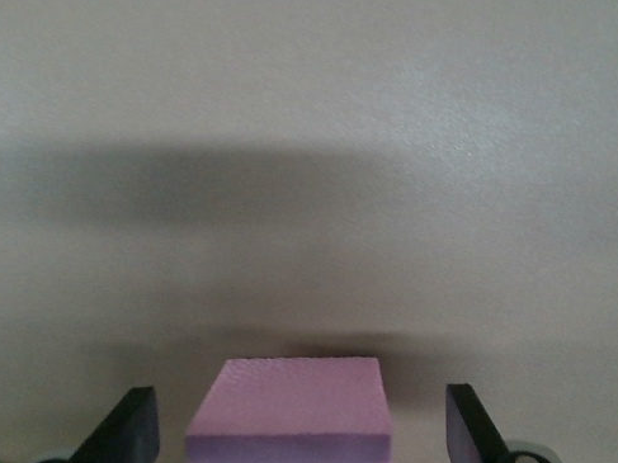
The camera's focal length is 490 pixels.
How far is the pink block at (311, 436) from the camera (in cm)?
13.5
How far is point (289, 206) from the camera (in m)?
0.186
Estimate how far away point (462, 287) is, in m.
0.189
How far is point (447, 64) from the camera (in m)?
0.180
